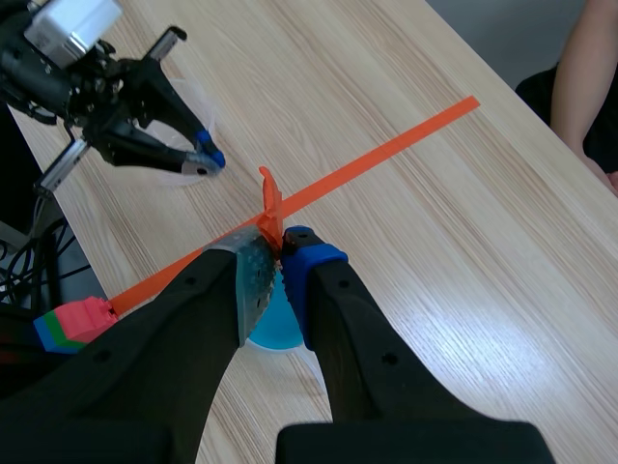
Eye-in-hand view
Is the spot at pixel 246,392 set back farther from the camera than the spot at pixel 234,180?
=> No
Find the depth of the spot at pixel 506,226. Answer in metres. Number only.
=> 0.473
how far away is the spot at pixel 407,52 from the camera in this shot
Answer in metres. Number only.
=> 0.553
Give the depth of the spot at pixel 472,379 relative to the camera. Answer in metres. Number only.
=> 0.405
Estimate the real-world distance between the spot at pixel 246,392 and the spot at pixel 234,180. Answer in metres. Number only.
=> 0.237
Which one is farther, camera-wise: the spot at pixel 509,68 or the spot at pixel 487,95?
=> spot at pixel 509,68
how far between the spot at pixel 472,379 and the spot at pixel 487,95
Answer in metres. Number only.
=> 0.390
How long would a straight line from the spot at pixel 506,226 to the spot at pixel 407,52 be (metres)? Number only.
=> 0.289
